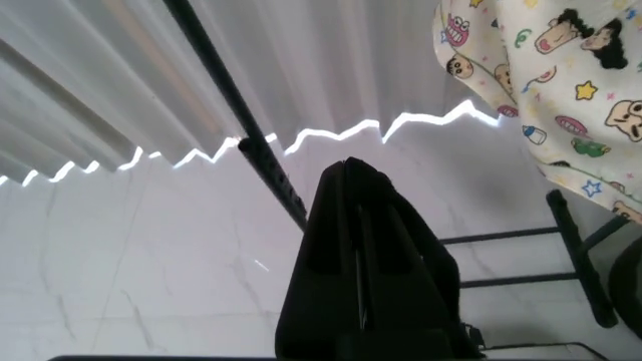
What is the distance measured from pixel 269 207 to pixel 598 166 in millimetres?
1013

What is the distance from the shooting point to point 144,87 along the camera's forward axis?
1.187 metres

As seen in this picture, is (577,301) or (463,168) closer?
(577,301)

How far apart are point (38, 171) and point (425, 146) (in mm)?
1865

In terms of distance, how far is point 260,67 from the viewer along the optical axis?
3.643 feet

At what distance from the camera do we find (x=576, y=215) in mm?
1029

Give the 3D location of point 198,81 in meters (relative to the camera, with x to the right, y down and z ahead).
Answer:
(-0.435, -0.364, 1.161)

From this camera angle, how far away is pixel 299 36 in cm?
101.2

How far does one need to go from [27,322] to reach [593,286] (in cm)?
199.1

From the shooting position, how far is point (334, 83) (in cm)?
119.1

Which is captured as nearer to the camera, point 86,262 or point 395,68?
point 395,68

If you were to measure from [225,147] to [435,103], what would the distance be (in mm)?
915

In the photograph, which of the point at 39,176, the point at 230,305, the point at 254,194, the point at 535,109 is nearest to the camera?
the point at 535,109

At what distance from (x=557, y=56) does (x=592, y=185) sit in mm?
228

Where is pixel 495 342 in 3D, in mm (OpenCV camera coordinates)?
(500, 455, 911)

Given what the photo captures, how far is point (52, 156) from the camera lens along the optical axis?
61.07 inches

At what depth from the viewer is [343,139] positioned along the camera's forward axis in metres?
1.358

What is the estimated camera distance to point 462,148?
1.222 metres

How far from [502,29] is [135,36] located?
3.375 feet

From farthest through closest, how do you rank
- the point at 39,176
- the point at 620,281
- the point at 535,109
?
the point at 39,176 → the point at 620,281 → the point at 535,109

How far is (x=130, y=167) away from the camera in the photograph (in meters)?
1.535

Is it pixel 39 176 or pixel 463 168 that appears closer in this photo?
pixel 463 168

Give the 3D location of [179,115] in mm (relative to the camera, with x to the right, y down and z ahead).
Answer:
(-554, -265, 1278)
